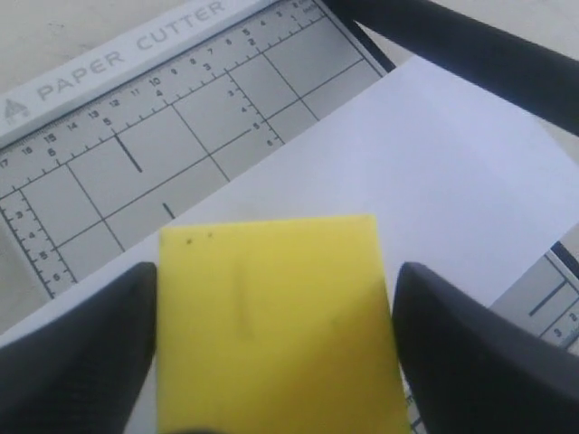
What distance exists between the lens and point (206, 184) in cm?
19.3

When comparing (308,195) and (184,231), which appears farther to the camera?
(308,195)

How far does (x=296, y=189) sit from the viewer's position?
19.4 cm

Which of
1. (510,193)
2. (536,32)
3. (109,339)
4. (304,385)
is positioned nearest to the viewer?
(109,339)

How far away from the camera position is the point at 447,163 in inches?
8.00

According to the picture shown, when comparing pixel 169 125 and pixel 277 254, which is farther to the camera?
pixel 169 125

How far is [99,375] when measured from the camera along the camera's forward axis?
0.073 m

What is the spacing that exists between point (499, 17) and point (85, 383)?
0.937ft

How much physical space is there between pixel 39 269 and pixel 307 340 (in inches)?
4.55

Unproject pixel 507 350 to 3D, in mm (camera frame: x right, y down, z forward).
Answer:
(39, 27, 80)

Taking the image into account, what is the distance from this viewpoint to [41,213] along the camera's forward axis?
0.583ft

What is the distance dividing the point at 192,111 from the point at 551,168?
167mm

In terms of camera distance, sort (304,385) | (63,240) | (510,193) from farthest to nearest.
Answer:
1. (510,193)
2. (63,240)
3. (304,385)

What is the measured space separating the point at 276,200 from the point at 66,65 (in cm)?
11.0

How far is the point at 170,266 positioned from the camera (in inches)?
4.49

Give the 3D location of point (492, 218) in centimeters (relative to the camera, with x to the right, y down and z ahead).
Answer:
(8.9, 0.9, 19.5)

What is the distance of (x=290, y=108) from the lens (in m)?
0.211

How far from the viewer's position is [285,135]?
20.6 centimetres

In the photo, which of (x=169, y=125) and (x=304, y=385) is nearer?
(x=304, y=385)

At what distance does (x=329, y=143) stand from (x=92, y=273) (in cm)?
11.3

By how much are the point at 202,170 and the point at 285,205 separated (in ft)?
0.131

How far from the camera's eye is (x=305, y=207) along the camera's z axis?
192 millimetres

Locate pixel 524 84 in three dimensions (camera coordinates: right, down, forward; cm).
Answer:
(8.6, -4.1, 16.3)
